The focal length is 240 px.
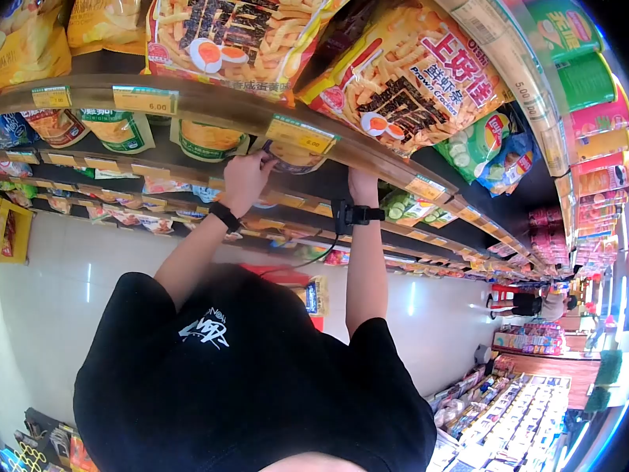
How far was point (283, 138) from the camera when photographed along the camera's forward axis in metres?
0.284

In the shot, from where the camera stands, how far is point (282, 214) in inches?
35.21

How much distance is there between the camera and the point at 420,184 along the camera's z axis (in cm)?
37.3

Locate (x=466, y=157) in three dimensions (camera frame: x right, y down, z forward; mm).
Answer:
(287, -146, 371)

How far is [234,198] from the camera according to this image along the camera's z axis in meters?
0.377

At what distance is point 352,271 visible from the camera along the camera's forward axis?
1.450 ft

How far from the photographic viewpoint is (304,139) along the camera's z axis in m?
0.284

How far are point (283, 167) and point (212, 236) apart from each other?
0.650 feet

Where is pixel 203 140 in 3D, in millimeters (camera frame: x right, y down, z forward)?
(-191, -167, 365)

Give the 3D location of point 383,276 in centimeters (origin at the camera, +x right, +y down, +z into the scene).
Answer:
(12.8, 7.4, 43.3)

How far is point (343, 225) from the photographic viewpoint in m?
0.474

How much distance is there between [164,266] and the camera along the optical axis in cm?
33.9

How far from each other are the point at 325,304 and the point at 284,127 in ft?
2.781

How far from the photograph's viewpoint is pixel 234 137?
0.368m
